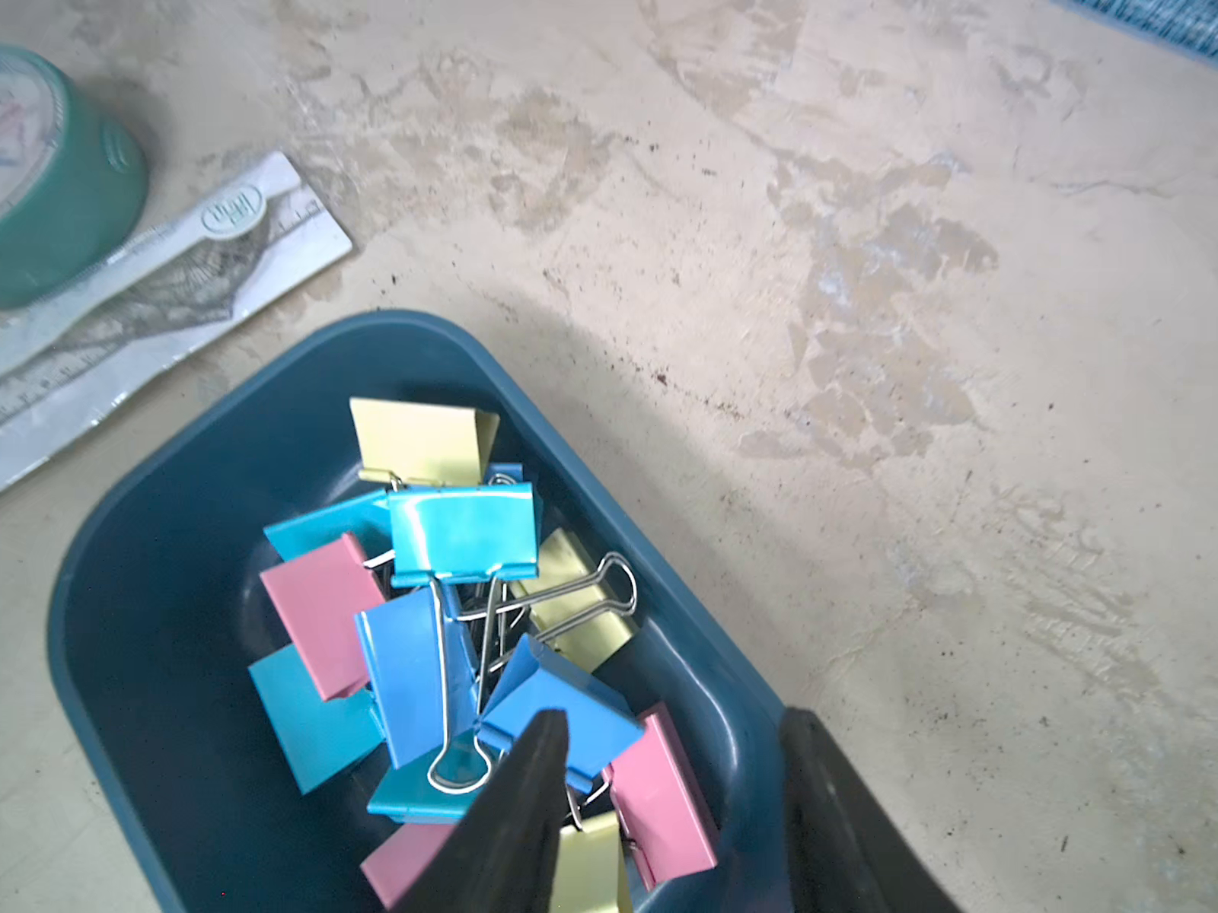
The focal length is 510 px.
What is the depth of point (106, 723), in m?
0.159
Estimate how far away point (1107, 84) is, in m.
0.307
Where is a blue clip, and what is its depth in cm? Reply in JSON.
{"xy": [330, 733], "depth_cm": 19.3}
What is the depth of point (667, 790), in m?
0.186
